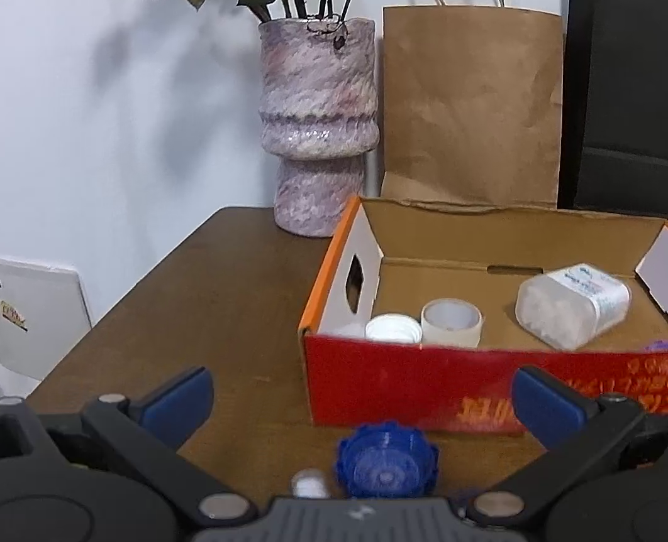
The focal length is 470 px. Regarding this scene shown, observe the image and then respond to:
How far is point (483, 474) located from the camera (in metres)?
0.237

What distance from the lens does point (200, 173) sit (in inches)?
25.66

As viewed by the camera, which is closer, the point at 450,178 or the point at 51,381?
the point at 51,381

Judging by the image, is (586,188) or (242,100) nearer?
(586,188)

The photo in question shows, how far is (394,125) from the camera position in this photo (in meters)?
0.520

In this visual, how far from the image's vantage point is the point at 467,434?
26.6 cm

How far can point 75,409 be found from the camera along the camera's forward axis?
0.282 metres

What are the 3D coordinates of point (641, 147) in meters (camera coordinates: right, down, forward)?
(0.322, -0.128, 0.404)

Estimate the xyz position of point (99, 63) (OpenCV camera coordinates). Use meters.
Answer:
(-0.365, -0.312, 0.604)

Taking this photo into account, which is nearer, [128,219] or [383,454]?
[383,454]

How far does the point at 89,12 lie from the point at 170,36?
0.163m

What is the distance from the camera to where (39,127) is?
0.674 metres

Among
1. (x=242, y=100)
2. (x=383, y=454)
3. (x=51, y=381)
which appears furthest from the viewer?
(x=242, y=100)

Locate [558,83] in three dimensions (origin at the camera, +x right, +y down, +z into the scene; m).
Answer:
(0.246, -0.206, 0.445)

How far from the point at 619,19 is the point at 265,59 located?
1.222ft

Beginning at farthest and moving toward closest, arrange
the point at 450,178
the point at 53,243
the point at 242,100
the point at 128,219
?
the point at 53,243 → the point at 128,219 → the point at 242,100 → the point at 450,178

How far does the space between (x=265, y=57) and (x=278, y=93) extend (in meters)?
0.045

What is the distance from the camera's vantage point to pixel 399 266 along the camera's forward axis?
1.512ft

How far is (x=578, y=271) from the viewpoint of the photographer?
35.7 cm

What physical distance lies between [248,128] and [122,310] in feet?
1.050

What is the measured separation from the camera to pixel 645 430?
7.9 cm

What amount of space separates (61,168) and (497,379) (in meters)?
0.765

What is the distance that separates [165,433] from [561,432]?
0.099 metres
